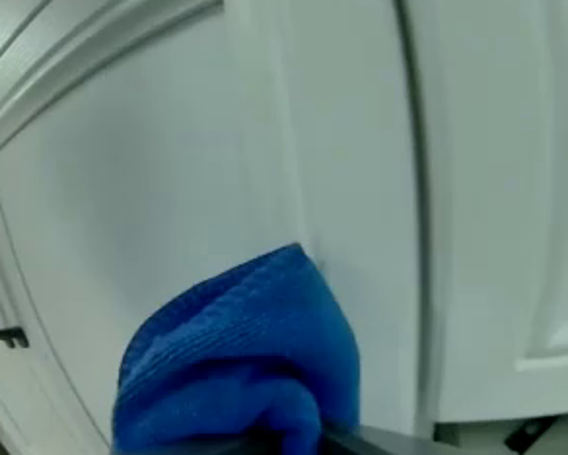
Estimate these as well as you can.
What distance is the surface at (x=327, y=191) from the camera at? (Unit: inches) Approximately 3.5 in.
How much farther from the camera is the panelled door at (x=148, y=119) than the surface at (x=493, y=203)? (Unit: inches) The panelled door at (x=148, y=119) is farther by 1.3 in.
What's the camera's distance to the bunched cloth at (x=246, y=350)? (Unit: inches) Looks like 3.3 in.
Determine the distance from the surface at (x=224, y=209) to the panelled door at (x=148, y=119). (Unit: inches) The distance is about 1.8 in.
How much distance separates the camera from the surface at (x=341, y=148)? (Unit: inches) The camera is 3.3 in from the surface at (x=341, y=148).
